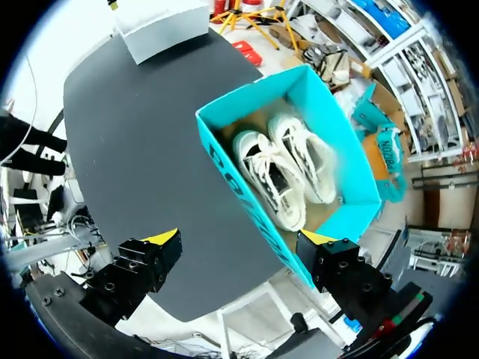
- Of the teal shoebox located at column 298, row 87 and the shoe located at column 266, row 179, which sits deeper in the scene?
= teal shoebox
